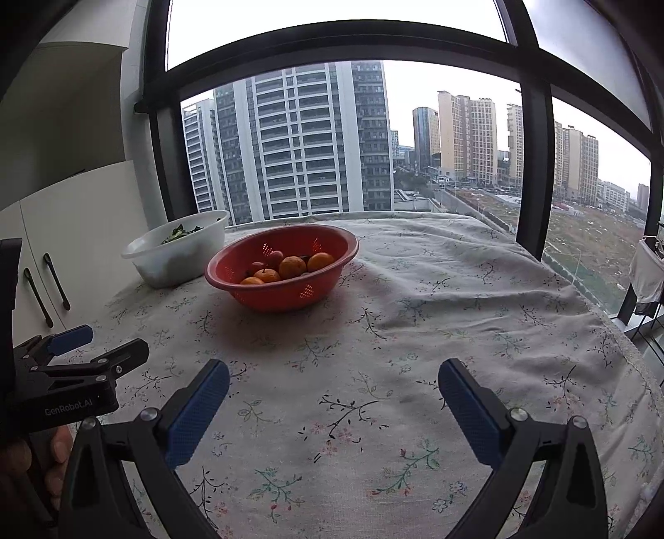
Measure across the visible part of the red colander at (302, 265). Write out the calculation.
Physical size ≈ 16.5 cm
Edges: (209, 283), (355, 255)
Size in the image = sqrt((355 - 209)^2 + (283 - 255)^2) = 149 px
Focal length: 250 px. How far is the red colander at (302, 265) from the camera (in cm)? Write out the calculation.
Depth = focal length * physical size / size in the image = 250 * 16.5 / 149 = 27.7 cm
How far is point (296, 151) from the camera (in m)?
0.66
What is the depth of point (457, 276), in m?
0.33
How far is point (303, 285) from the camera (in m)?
0.26
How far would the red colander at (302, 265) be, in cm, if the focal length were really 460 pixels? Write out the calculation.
Depth = focal length * physical size / size in the image = 460 * 16.5 / 149 = 50.9 cm
